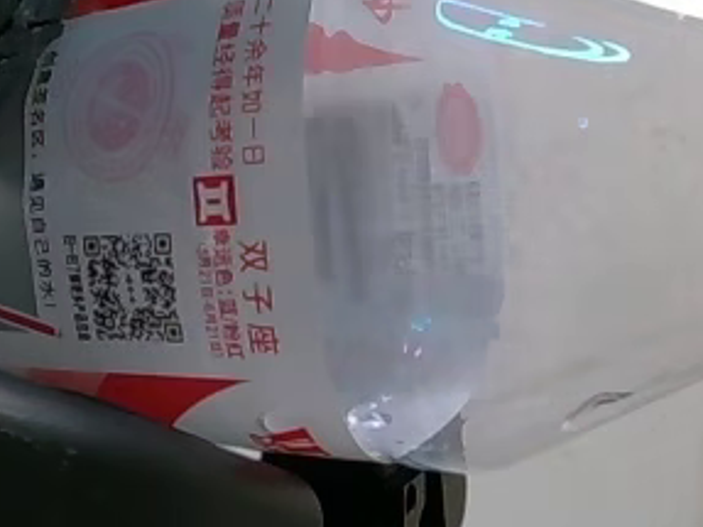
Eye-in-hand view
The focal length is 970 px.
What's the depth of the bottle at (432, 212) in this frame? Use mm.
86
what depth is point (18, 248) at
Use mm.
98
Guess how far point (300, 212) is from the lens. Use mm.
88
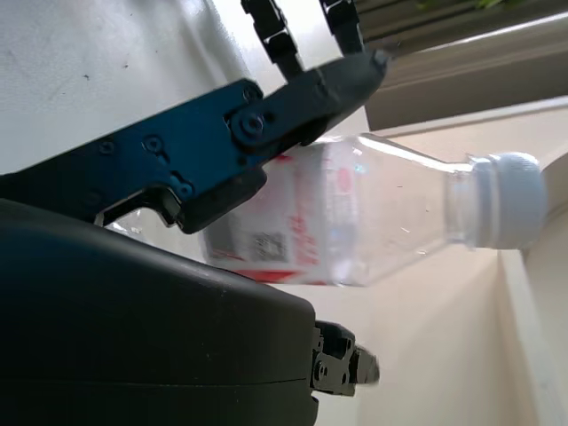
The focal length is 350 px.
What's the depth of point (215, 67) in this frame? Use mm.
245
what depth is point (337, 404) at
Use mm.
484
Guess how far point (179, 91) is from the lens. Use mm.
211
